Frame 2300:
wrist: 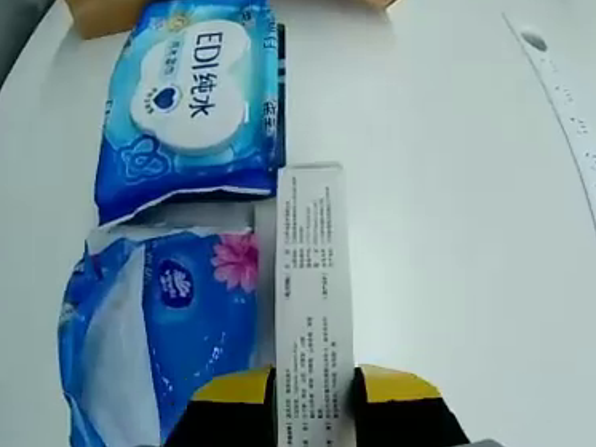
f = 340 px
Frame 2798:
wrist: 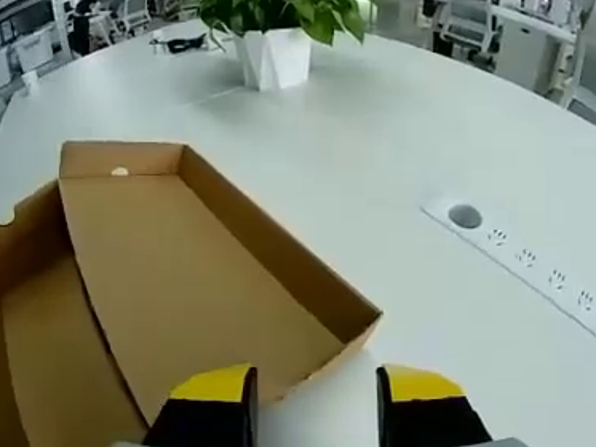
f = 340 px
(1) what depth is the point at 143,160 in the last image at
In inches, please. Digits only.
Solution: 14.0
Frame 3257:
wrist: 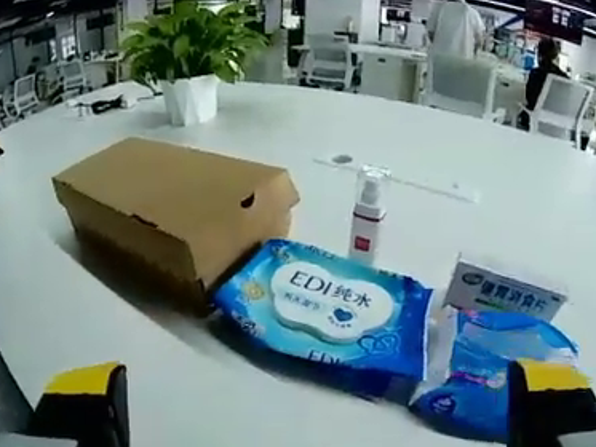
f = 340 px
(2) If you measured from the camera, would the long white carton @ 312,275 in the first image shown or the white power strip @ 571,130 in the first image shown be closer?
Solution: long white carton
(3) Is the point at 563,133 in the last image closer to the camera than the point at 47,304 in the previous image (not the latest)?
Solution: Nope
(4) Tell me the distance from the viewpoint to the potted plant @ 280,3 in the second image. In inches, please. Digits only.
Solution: 18.8
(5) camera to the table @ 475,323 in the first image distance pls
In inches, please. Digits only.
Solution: 7.1
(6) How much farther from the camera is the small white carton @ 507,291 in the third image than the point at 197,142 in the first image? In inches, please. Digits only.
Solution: 3.4
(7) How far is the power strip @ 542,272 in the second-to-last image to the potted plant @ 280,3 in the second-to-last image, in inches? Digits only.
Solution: 21.4
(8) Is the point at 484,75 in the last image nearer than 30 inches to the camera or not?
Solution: Nope
